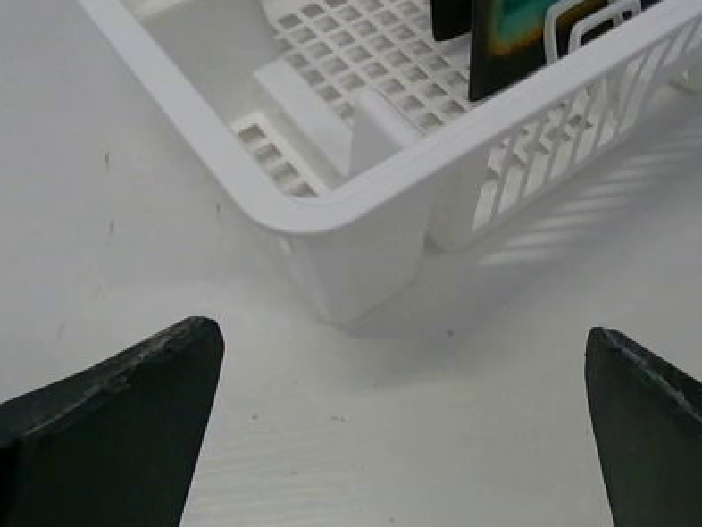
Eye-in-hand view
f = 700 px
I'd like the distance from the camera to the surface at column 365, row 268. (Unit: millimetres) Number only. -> 344
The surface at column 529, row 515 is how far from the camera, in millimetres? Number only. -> 331
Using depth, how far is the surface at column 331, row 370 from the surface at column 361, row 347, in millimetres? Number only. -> 21
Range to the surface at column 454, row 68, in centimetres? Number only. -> 48.2
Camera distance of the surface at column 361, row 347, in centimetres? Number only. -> 38.5
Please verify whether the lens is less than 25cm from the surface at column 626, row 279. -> no
